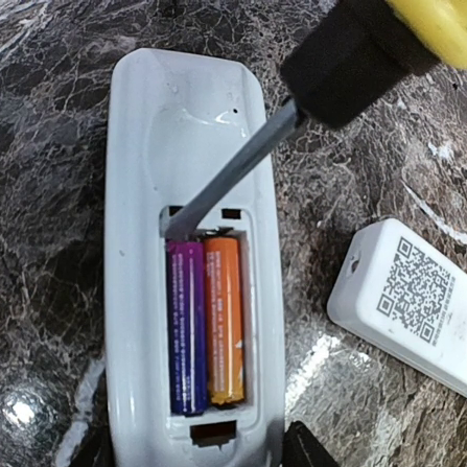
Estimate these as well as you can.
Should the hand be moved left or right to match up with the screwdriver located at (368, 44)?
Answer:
Right.
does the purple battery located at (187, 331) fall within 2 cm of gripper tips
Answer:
No.
